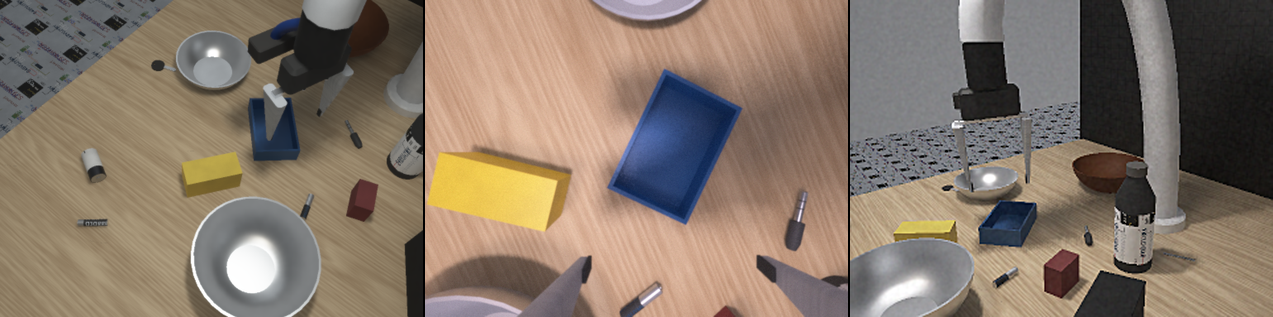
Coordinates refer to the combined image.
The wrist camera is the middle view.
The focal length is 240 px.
Find the left/right offset of the block at (498, 189) relative to the tips of the gripper.
1. left 11.9 cm
2. right 11.9 cm
1
Robot, how far up or down in your own frame do you need to shift to line up with the tray at (675, 147)?
1. up 5.9 cm
2. down 5.9 cm
1
gap between jaw tips and the plug at (797, 225)?
1. 7.9 cm
2. 16.7 cm
2
Is the block at (498, 189) still farther away than 8 cm along the line the tool tip is pointing?
1. No
2. Yes
1
Tell me the sideways distance I'd have to cover to line up with the tray at (675, 147).
Right 1.8 cm.
